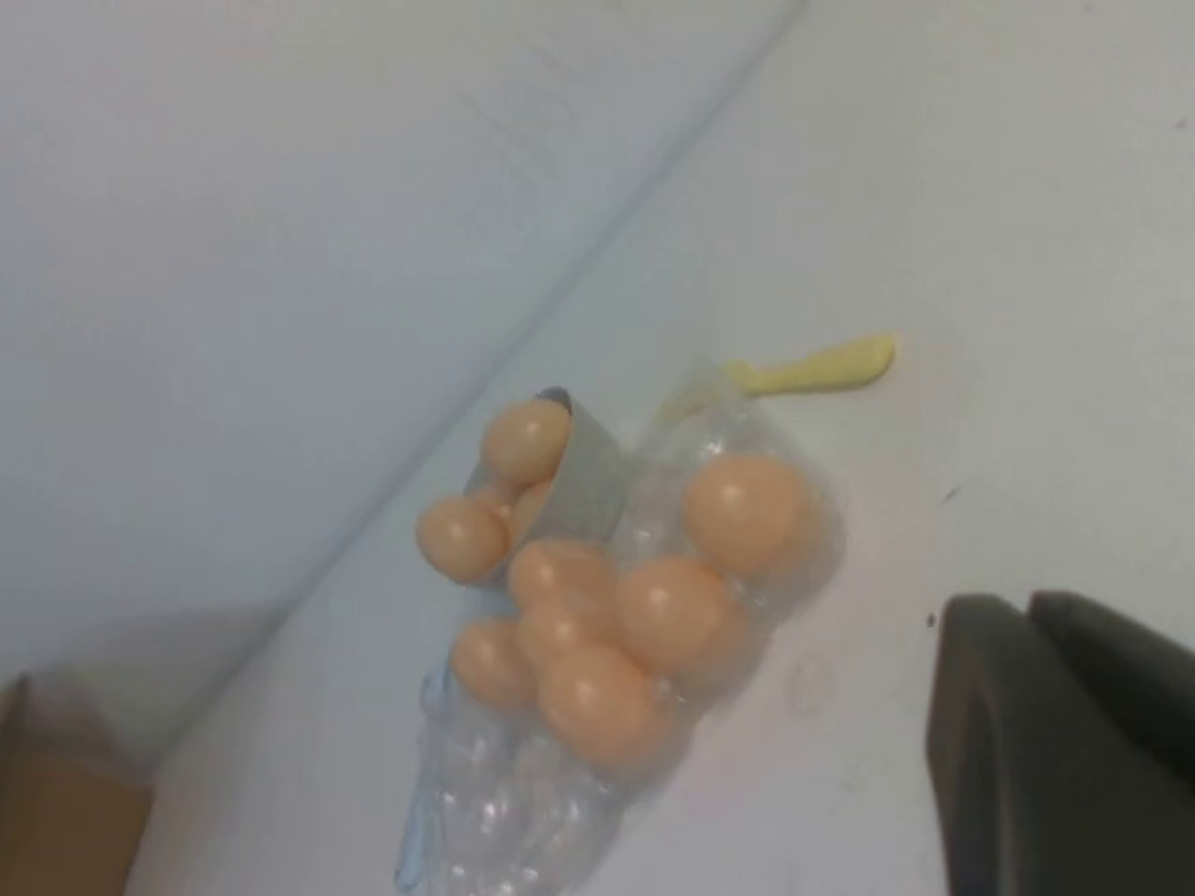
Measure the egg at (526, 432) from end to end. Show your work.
Real size ≈ 4.8 cm
Opposite edges: (510, 482), (539, 397)
Size in pixels = √((539 - 510)² + (482 - 397)²) = 90 px
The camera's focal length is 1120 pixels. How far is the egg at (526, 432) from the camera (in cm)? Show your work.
Depth = focal length × real size / size in pixels = 1120 × 4.8 / 90 = 59.7 cm
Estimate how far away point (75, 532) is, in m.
0.940
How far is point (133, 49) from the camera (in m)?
0.687
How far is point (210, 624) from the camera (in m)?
1.026
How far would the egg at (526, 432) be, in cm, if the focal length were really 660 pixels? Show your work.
Depth = focal length × real size / size in pixels = 660 × 4.8 / 90 = 35.2 cm
